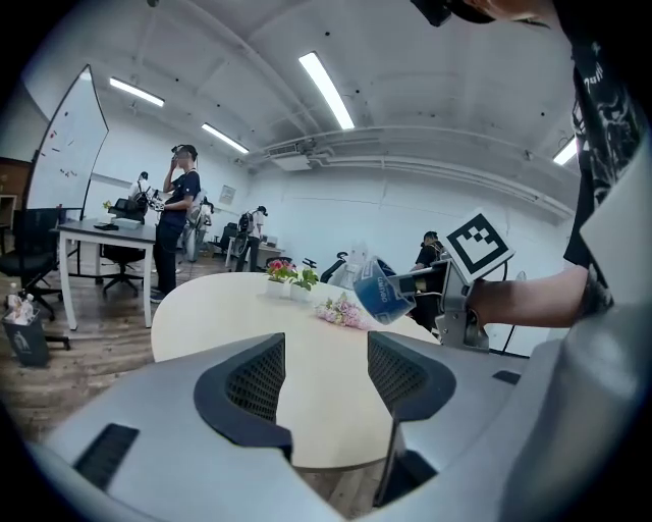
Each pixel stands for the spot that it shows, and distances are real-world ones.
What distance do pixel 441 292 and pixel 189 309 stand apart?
0.533 metres

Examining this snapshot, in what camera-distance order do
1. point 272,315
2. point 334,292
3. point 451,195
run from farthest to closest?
point 451,195, point 334,292, point 272,315

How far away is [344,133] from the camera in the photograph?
2.755 meters

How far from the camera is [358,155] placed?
111.55 inches

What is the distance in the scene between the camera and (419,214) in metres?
2.661

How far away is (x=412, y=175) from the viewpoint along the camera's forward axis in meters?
2.758

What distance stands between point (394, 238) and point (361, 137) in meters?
2.279

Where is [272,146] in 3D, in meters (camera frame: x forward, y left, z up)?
(3.120, 1.309, 2.802)

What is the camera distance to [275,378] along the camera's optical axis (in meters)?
0.078

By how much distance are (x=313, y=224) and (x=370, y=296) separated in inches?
143.28

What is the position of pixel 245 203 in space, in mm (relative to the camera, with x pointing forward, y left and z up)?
(5088, 2990, 2146)

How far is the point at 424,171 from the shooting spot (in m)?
2.324

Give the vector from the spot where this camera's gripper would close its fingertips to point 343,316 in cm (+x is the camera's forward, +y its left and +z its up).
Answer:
(38.7, -4.9, -13.0)

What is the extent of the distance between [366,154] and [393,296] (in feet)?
11.728

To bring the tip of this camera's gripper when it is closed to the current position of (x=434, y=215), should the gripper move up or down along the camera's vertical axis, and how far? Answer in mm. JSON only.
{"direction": "up", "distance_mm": 934}

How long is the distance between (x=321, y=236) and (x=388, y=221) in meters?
1.520

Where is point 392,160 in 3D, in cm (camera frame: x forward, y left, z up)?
(241.3, -121.2, 186.1)

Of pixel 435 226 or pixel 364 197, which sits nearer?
pixel 435 226

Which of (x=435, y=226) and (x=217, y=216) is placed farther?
(x=217, y=216)

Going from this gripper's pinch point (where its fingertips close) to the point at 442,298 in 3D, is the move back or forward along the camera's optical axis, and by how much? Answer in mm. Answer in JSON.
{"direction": "forward", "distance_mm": 37}

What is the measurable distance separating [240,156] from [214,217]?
2.145 m

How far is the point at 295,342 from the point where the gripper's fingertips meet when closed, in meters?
0.287

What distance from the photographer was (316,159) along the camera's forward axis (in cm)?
321.4

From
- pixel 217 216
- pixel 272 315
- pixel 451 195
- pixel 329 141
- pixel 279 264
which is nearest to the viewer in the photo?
pixel 272 315

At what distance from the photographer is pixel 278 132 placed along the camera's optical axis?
3116mm

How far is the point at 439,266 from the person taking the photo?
0.166m

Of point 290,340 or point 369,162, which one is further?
point 369,162
